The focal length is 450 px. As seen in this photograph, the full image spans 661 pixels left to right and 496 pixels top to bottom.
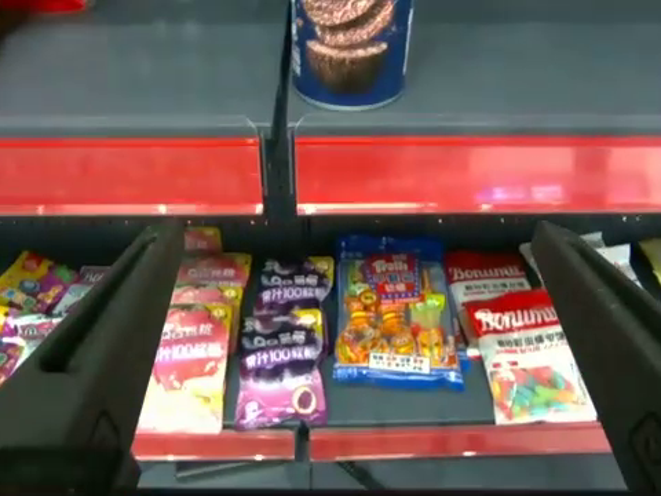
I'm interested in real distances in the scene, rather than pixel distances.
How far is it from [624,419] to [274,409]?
0.489m

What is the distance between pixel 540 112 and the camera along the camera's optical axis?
24.0cm

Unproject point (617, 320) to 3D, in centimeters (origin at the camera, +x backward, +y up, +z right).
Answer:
(-9.1, -1.5, 5.8)

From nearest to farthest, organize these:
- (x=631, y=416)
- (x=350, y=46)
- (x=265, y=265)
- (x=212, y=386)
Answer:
(x=631, y=416), (x=350, y=46), (x=212, y=386), (x=265, y=265)

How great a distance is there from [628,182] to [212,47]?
0.263 metres

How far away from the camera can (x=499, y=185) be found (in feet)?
0.785

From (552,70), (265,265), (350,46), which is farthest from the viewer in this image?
(265,265)

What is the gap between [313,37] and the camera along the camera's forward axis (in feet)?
0.740

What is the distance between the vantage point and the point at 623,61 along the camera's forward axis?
11.30 inches

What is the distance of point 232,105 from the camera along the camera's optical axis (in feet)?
0.805

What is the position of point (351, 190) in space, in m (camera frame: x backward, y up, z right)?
(-0.238, 0.030, 0.011)

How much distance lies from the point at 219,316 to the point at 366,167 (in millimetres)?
417

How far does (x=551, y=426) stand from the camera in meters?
0.543

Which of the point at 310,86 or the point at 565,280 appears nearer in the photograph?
the point at 565,280

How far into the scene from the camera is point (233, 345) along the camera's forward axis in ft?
1.952

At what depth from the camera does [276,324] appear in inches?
24.25

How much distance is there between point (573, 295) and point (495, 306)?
0.531 m

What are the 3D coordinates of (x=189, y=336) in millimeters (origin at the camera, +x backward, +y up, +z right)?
(-575, -115, -183)

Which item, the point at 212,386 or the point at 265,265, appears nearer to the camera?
the point at 212,386

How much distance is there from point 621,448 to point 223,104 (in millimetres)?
229

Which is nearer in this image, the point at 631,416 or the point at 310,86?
the point at 631,416

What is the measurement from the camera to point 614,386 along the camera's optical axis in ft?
0.299

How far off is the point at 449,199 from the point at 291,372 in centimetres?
38.6
